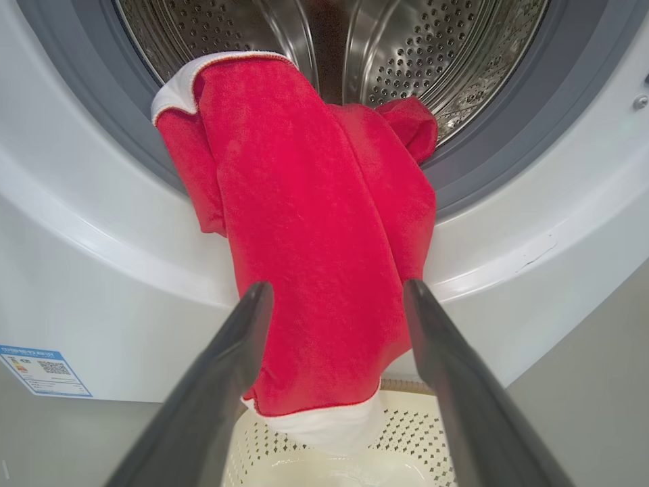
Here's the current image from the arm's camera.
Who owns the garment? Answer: I can't tell who owns it from the photo.
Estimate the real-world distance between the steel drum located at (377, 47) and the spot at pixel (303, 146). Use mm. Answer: 324 mm
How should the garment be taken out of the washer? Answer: Grip the fabric firmly and pull slowly so it doesn't snag on the door opening.
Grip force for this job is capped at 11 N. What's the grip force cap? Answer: 11 N
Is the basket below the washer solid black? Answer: No, the basket is cream-coloured with small holes.
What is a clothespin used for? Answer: Holding laundry on a line
